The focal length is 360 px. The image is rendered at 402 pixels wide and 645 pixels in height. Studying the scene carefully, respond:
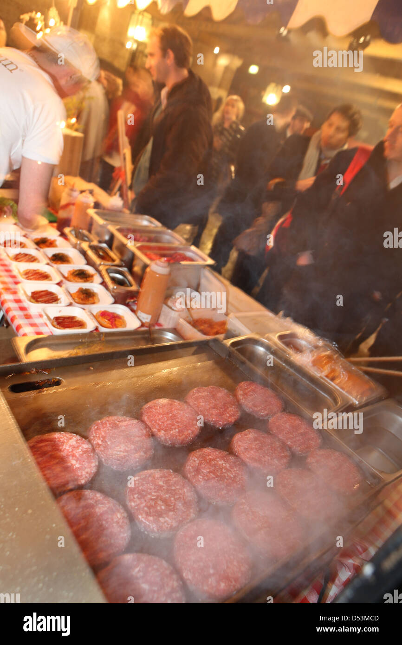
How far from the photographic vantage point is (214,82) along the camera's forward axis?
6902 mm

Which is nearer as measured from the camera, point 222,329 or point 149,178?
point 222,329

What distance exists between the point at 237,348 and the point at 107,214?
7.18 feet

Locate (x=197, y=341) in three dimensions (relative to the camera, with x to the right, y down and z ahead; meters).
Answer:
(-0.02, 0.13, 2.36)

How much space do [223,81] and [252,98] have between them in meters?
0.71

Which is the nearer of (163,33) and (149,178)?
(163,33)

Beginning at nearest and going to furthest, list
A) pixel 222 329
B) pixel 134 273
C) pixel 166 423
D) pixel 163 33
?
pixel 166 423, pixel 222 329, pixel 134 273, pixel 163 33

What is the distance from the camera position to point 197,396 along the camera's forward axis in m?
2.00

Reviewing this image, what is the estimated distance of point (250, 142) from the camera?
5.95 m

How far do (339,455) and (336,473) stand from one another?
12 cm

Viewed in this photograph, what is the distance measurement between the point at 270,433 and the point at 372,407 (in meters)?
0.88

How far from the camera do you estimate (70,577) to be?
0.96 metres

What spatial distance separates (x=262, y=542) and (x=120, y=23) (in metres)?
8.93

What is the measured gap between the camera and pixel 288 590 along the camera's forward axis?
1.36 metres

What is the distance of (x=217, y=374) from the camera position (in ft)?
7.34

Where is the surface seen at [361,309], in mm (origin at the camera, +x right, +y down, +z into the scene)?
(1908, -157, 4309)

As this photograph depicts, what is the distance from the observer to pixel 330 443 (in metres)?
1.99

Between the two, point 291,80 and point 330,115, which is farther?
point 291,80

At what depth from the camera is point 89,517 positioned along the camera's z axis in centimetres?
133

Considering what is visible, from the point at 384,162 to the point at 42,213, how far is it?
354cm

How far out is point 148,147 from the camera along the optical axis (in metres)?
5.96

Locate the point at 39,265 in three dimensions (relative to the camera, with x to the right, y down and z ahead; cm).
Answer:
(-131, -47, 294)

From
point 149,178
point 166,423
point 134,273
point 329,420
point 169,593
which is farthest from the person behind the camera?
point 149,178
